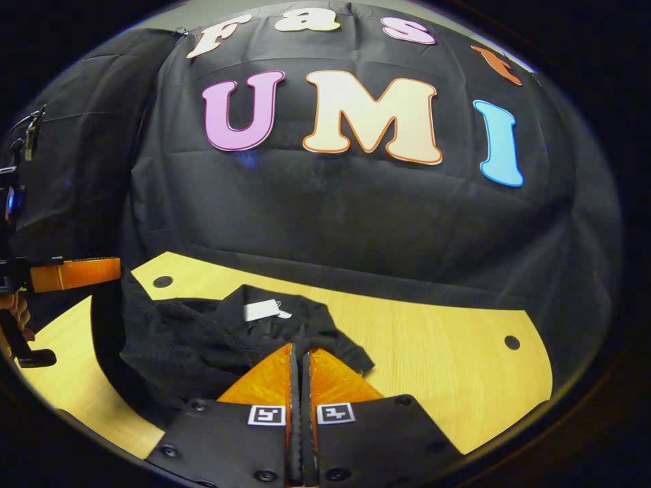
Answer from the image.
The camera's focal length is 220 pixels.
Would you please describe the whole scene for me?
A black garment lies on a light wooden table in front of a black cloth backdrop. Colourful letters on the backdrop spell "Fast UMI". A gripper with orange fingers is at the bottom edge, and another device with an orange part is at the left.
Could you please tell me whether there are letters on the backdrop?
Yes, there are colourful letters on the backdrop.
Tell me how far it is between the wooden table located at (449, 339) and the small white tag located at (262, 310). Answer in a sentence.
The distance from the wooden table located at (449, 339) to the small white tag located at (262, 310) is 35.1 centimeters.
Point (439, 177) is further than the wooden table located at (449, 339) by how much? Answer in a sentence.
Subtracting the depth of the wooden table located at (449, 339) from that of point (439, 177) gives 18.8 centimeters.
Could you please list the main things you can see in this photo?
Table, black garment, colourful letters, black cloth, grippers
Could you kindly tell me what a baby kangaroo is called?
A joey
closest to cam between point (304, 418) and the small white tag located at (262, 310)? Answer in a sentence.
In the depth comparison of point (304, 418) and the small white tag located at (262, 310), the closer one is point (304, 418).
